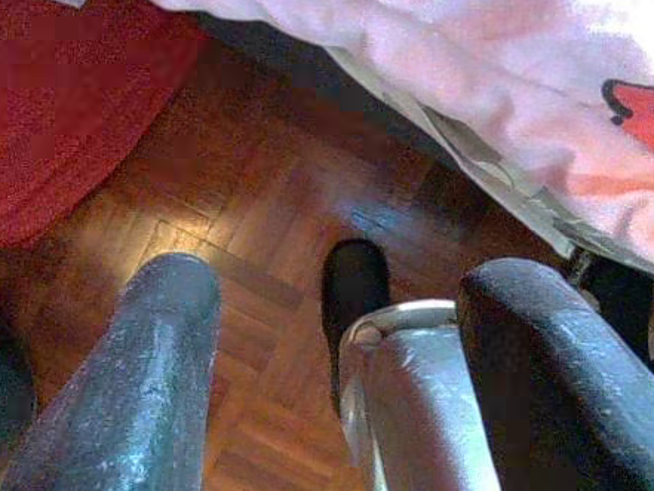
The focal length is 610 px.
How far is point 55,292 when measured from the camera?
65.0 cm

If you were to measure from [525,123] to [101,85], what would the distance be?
347 millimetres

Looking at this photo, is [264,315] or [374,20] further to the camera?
[264,315]

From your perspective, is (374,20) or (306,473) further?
(306,473)

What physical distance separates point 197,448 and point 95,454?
0.022 meters

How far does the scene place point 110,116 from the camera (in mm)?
521

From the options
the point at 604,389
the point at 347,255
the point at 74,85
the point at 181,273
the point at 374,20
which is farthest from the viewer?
the point at 347,255

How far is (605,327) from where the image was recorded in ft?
0.257

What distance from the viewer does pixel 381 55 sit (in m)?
0.275

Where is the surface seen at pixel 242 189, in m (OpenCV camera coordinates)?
(-0.091, -0.060, 0.641)

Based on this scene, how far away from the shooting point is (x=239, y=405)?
66.9 cm

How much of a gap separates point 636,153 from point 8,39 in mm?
350

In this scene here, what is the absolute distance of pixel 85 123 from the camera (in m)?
0.488

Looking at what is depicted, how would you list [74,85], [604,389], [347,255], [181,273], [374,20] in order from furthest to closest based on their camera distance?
[347,255] > [74,85] > [374,20] > [181,273] > [604,389]

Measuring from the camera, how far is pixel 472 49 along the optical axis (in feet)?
0.798

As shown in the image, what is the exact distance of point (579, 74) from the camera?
0.755ft

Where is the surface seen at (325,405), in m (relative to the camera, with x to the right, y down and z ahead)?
(-0.002, 0.179, 0.671)

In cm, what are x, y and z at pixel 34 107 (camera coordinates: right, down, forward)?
(-20.8, -9.8, 41.8)

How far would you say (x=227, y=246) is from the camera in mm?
649

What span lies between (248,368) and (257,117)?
0.273 m

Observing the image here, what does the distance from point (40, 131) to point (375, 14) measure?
296 millimetres

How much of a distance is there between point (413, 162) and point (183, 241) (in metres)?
0.260
